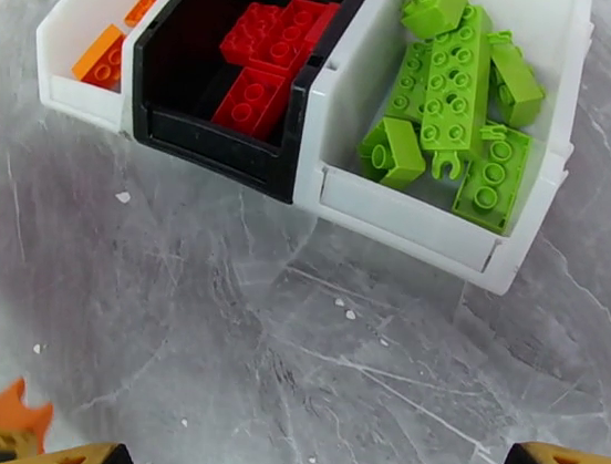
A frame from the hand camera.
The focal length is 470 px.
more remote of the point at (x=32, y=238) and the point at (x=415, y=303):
The point at (x=32, y=238)
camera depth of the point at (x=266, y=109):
11 inches
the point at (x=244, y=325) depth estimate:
10 inches
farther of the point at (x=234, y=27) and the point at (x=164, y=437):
The point at (x=234, y=27)
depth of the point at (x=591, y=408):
8 inches
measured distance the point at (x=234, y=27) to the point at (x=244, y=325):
8 inches
